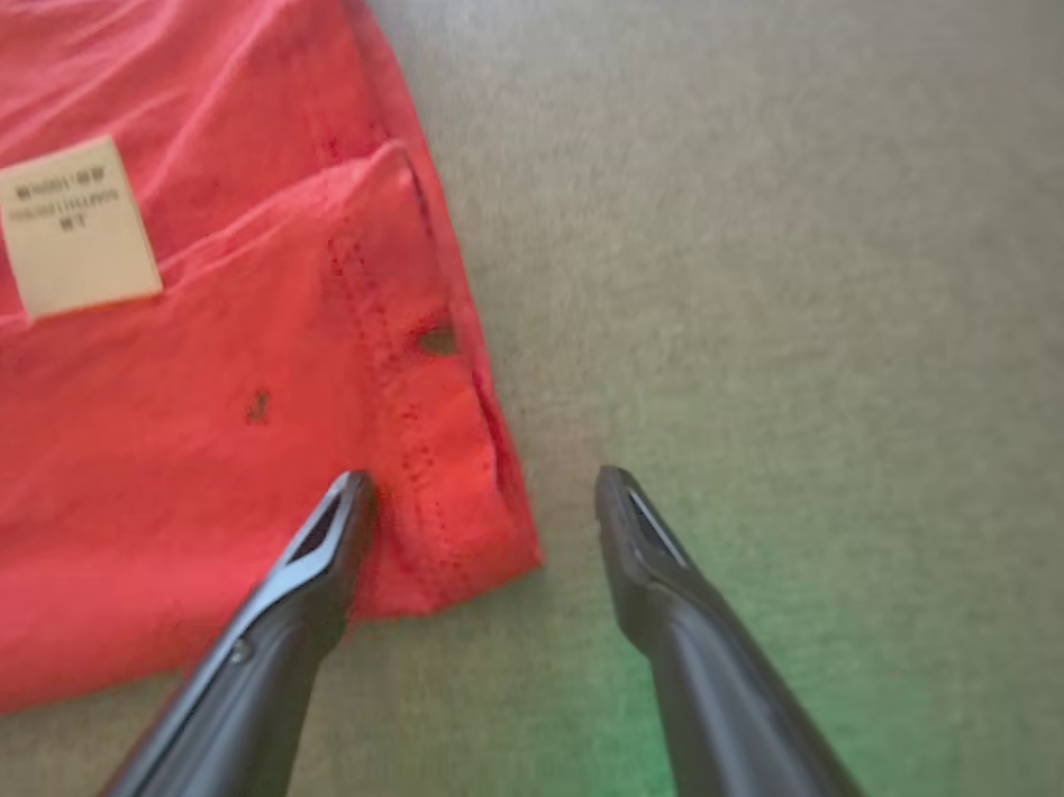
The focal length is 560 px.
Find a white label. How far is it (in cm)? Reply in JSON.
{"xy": [76, 228], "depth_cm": 11.4}
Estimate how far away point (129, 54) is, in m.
0.153
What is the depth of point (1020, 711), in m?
0.093
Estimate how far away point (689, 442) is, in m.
0.111
